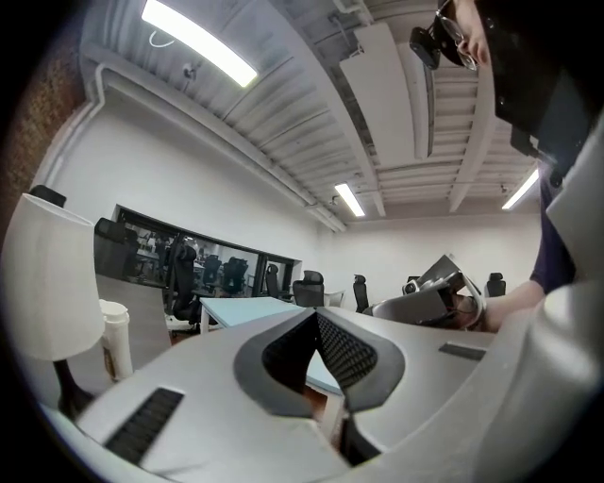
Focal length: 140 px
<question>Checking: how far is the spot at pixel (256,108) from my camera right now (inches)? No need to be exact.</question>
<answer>55</answer>
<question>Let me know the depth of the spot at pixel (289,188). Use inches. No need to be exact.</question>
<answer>95</answer>
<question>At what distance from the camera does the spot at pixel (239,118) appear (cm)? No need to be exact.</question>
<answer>153</answer>
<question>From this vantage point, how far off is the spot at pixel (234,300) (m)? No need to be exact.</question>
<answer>1.11</answer>
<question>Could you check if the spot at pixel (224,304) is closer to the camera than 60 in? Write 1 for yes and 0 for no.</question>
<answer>1</answer>
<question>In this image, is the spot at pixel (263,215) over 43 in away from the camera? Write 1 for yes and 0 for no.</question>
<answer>1</answer>
